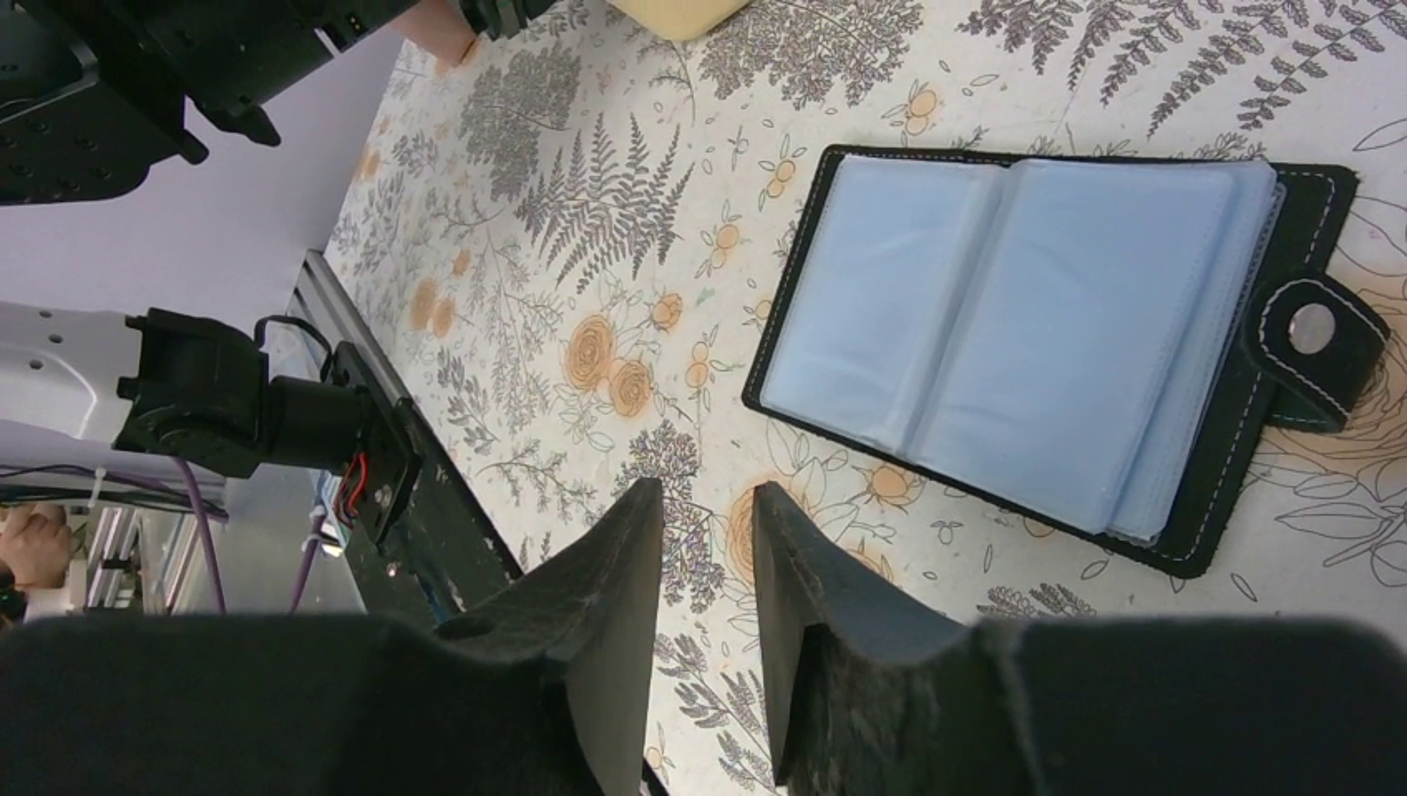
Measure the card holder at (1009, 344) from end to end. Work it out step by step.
Physical size ≈ 17.4 cm
Edge pixels: (805, 210), (1351, 404)
Size in pixels = √((1351 − 805)² + (404 − 210)²) = 579 px
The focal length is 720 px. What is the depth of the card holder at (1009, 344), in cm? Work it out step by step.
Distance = focal length × physical size ÷ size in pixels = 720 × 17.4 ÷ 579 = 21.6 cm
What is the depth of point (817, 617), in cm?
7.7
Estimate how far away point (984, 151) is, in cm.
23.3
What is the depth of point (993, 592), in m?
0.206
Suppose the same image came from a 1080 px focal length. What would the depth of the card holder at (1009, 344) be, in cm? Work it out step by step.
Distance = focal length × physical size ÷ size in pixels = 1080 × 17.4 ÷ 579 = 32.5 cm
